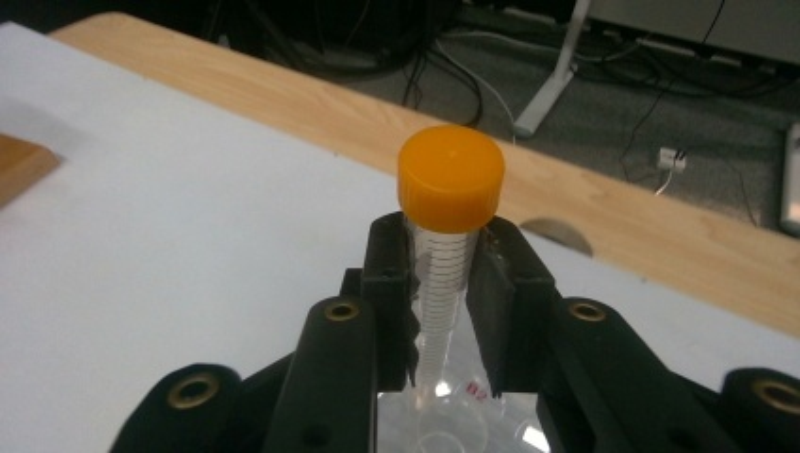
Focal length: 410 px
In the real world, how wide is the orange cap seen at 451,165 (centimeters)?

1.6cm

